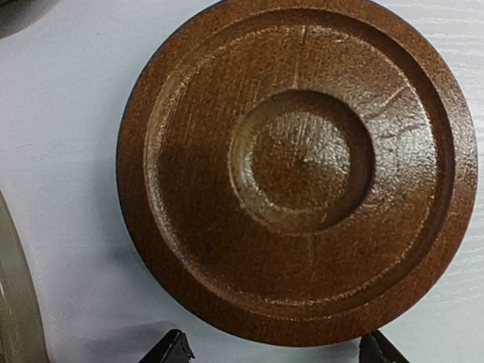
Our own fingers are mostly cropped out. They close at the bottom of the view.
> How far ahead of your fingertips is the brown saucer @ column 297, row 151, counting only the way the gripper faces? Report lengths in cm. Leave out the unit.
2.4
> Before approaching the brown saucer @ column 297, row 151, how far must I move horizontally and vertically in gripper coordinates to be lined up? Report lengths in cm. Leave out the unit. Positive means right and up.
[0.6, 5.7]
